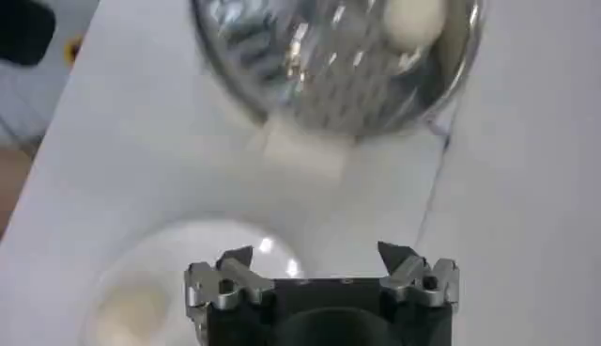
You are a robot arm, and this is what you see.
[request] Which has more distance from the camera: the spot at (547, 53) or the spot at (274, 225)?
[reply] spot at (547, 53)
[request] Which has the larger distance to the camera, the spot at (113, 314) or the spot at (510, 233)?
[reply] spot at (510, 233)
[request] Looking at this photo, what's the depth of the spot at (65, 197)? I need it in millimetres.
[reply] 382
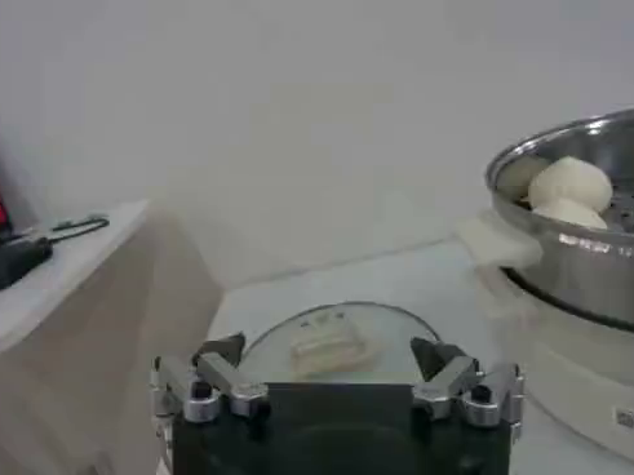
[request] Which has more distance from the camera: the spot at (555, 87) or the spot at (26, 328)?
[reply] spot at (555, 87)
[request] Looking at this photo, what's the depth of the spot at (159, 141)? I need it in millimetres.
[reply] 712
